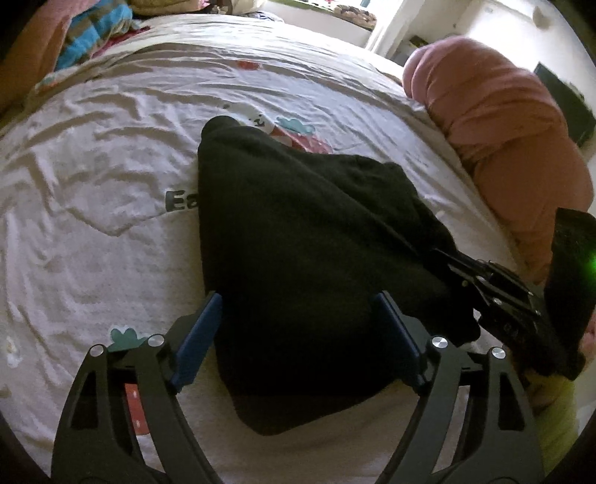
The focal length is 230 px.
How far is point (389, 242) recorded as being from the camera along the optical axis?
0.16 metres

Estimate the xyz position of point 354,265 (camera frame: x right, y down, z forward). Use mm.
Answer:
(36, 17, 139)

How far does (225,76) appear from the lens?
313 mm

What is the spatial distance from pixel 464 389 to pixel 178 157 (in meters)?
0.39

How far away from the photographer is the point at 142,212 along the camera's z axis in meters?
0.16

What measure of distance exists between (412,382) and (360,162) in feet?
0.67

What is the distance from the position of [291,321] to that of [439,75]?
0.59 metres

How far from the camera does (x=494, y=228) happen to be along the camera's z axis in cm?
32.6

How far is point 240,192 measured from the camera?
15.0 cm

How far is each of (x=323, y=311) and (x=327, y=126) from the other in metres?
0.29

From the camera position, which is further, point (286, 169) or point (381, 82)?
point (381, 82)

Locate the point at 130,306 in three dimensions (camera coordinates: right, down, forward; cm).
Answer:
(-11.8, 4.9, 12.5)

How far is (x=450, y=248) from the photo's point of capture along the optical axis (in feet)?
0.56

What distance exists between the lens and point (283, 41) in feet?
2.06

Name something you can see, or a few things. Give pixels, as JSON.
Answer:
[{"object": "bed", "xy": [93, 223]}]

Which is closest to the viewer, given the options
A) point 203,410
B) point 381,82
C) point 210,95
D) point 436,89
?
point 203,410

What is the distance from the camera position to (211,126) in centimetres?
21.0

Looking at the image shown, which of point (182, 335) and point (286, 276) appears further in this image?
point (286, 276)
